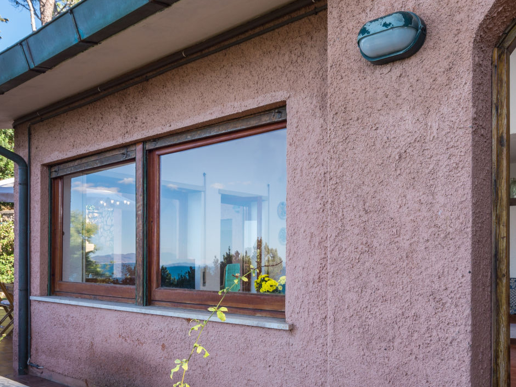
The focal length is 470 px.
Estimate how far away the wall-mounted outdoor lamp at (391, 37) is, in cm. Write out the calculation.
Opposite edges: (359, 49), (425, 26)
Physical span ~ 30.2 cm
Apparent span = sqrt((425 - 359)**2 + (49 - 26)**2) = 70 px
Distance from the camera = focal length * physical span / apparent span = 470 * 30.2 / 70 = 202.8 cm
